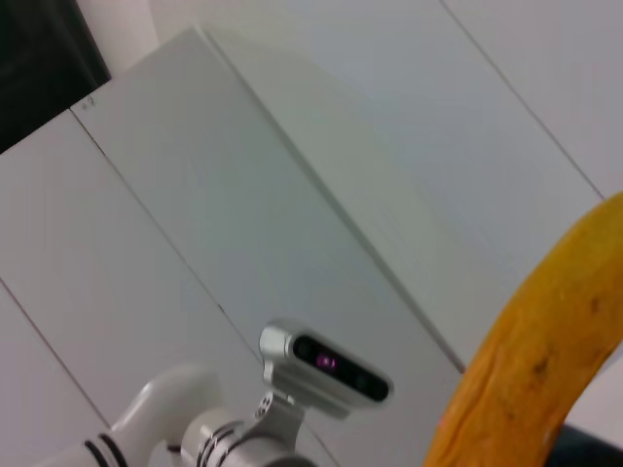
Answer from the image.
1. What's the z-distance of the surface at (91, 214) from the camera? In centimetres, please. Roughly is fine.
about 131 cm
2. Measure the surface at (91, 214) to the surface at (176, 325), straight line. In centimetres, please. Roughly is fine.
about 31 cm
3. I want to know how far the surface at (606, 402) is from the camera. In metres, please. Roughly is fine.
about 0.67 m
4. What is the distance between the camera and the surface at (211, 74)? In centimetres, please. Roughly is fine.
about 131 cm
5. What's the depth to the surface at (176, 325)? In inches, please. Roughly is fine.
about 51 in
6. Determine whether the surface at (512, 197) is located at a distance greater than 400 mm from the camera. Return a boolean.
true
